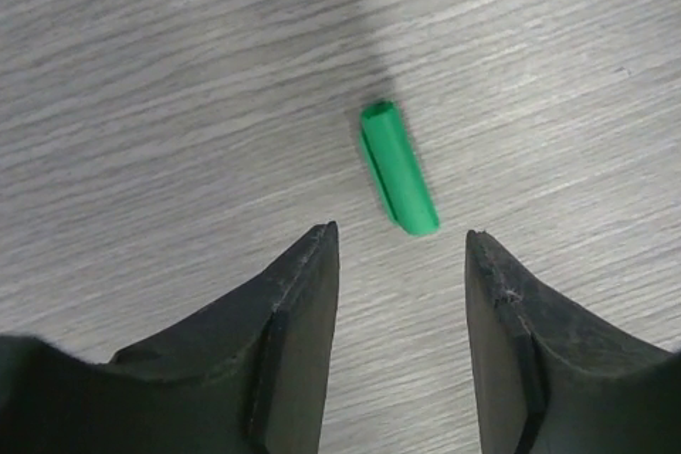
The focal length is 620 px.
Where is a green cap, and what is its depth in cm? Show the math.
Location: (399, 168)
Opposite edges: (372, 178), (419, 161)
Apparent size = sqrt((419 - 372)^2 + (178 - 161)^2) = 50 px
Physical size ≈ 1.5 cm
Depth = focal length * physical size / apparent size = 620 * 1.5 / 50 = 18.6 cm
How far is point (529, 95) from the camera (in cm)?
18.2
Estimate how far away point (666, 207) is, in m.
0.20
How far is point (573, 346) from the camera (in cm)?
7.5
